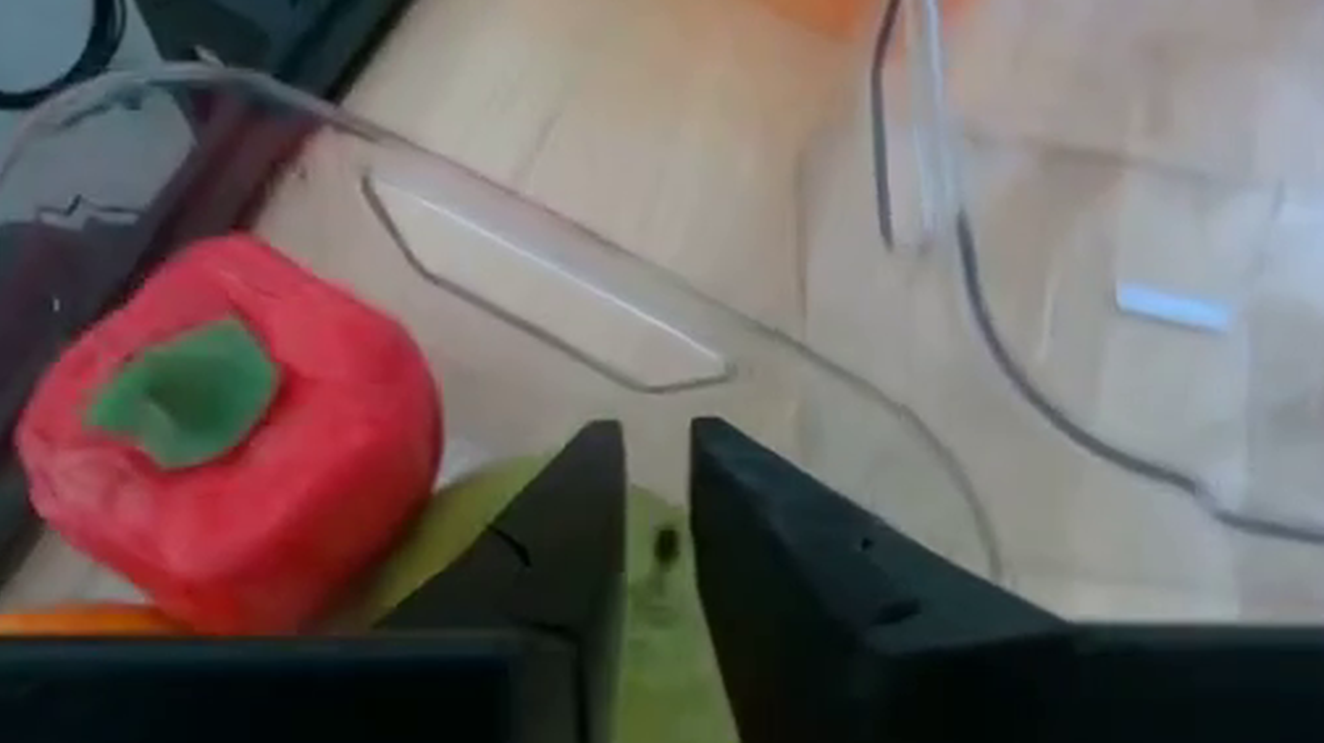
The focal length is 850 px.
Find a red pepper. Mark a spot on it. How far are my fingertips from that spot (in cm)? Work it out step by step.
Where the fingertips would meet: pixel (650, 446), depth ~ 11.0 cm
Red pepper: pixel (229, 421), depth ~ 14.1 cm
Ahead = object depth - fingertip depth = 14.1 - 11.0 = 3.1 cm
Right of the fingertips ~ -6.7 cm
Down from the fingertips ~ 0.2 cm
Distance = sqrt(ahead**2 + right**2 + down**2) = sqrt(3.1**2 + (-6.7)**2 + 0.2**2) = 7.4 cm
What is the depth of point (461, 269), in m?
0.25
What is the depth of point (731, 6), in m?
0.31
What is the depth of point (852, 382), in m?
0.25
